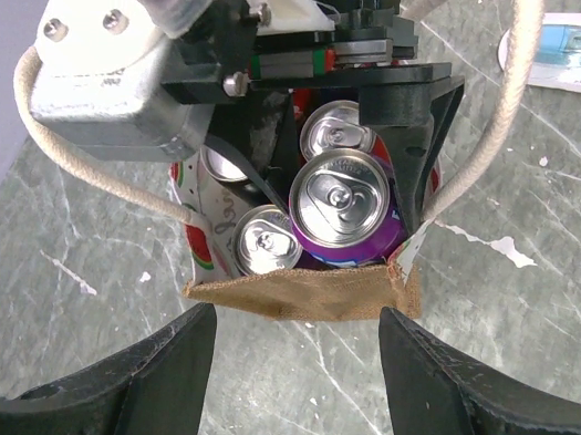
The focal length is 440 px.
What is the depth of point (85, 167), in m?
0.230
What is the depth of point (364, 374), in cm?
37.7
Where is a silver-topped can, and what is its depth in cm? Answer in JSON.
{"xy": [266, 245], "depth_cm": 30.0}
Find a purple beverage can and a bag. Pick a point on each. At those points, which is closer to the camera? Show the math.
Purple beverage can: pixel (344, 217), depth ≈ 22.6 cm
Bag: pixel (338, 294), depth ≈ 29.7 cm
Depths: 22.6 < 29.7
Closer to the camera: purple beverage can
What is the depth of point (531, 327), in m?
0.345
